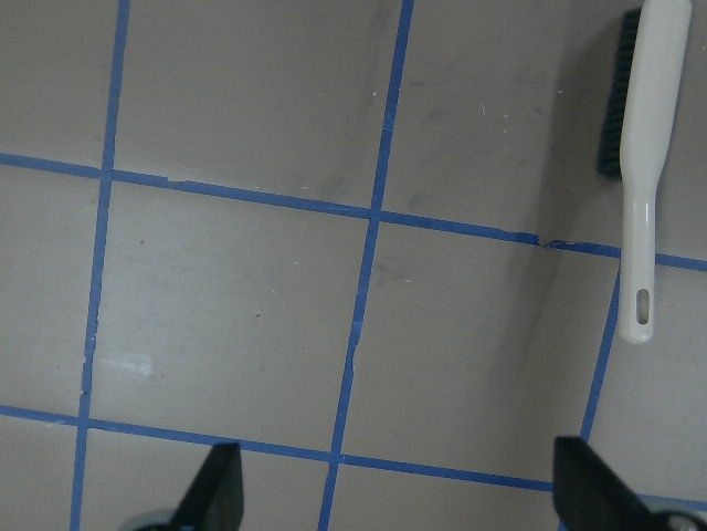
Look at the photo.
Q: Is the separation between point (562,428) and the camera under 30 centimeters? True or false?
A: False.
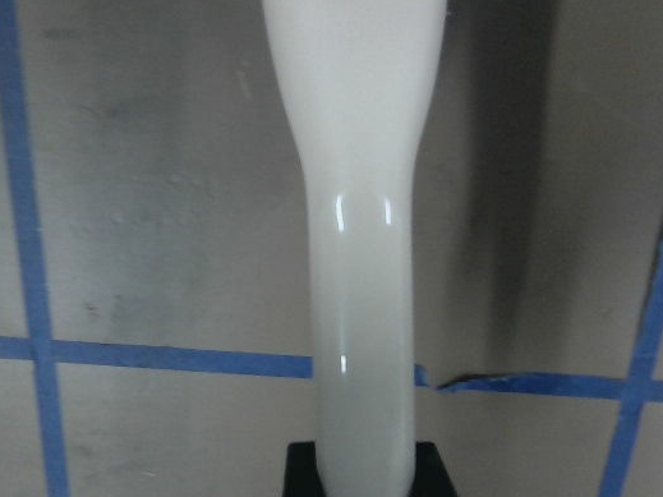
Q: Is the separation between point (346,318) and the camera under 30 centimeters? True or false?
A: True.
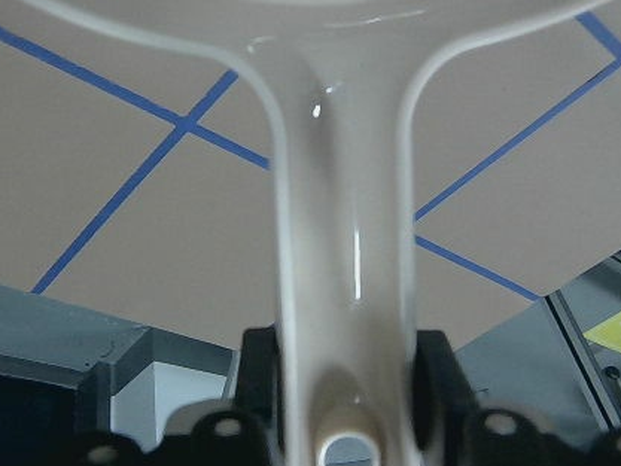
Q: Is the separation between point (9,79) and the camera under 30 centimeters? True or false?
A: False.
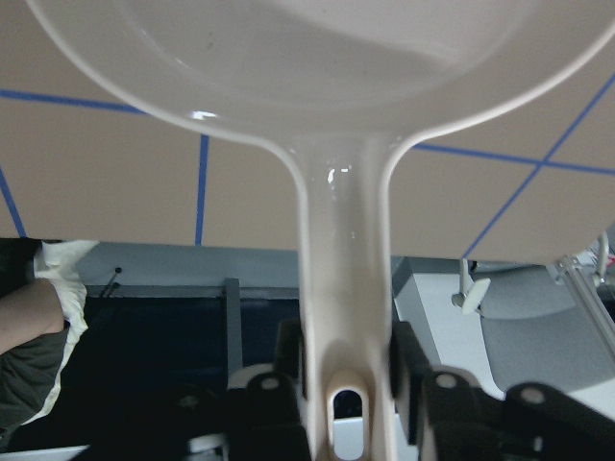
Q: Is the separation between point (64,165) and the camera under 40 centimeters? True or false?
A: False.
